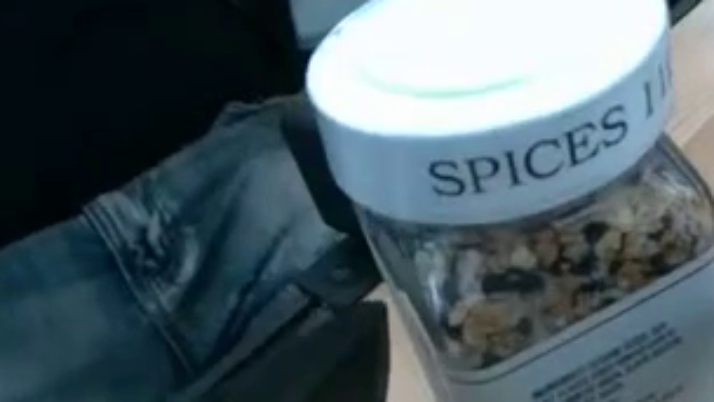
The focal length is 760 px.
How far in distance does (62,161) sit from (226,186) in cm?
9.4

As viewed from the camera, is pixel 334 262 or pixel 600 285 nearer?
pixel 600 285

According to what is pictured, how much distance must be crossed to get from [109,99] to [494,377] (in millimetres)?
446

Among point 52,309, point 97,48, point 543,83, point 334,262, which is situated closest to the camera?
point 543,83

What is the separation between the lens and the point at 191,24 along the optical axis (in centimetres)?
54.1

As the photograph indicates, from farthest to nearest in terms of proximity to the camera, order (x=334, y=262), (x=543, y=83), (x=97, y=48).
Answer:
1. (x=97, y=48)
2. (x=334, y=262)
3. (x=543, y=83)

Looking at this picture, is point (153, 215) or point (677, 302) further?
point (153, 215)

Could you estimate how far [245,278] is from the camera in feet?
1.544

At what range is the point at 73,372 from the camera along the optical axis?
0.442 meters

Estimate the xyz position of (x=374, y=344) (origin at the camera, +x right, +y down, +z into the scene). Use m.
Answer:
(0.003, 0.018, 0.095)

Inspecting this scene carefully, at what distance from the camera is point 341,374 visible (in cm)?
8.4

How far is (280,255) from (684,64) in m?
0.278

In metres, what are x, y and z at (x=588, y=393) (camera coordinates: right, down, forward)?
(0.031, 0.026, 0.099)

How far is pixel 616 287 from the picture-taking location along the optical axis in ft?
0.295

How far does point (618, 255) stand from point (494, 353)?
0.019 meters

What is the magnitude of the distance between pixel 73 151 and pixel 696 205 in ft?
1.476

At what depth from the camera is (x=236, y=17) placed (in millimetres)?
578

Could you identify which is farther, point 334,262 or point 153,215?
point 153,215

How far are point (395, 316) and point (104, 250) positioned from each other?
310 mm

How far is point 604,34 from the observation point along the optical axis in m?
0.079

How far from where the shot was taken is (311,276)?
22.8 centimetres

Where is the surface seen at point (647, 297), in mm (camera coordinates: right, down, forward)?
(37, 12, 92)

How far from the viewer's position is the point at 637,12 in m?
0.080
